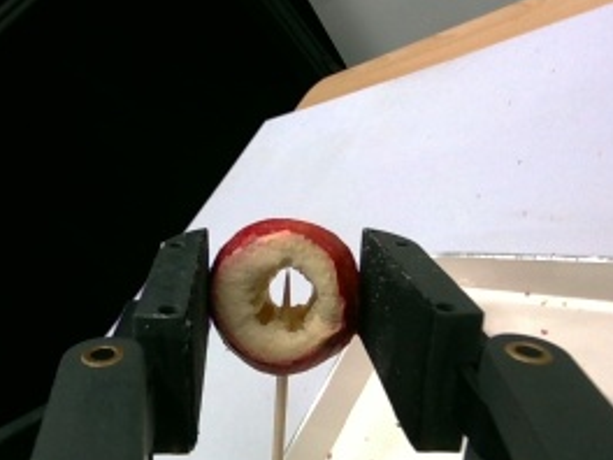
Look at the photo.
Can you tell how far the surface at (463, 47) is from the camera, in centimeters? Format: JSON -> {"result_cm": 46.7}
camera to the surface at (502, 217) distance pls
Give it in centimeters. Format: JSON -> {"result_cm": 27.6}
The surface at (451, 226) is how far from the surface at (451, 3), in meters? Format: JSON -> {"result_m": 1.454}
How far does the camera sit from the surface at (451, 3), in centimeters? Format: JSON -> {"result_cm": 154.5}
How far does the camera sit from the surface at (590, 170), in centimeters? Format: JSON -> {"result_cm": 26.0}
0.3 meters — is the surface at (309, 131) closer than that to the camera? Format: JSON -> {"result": false}
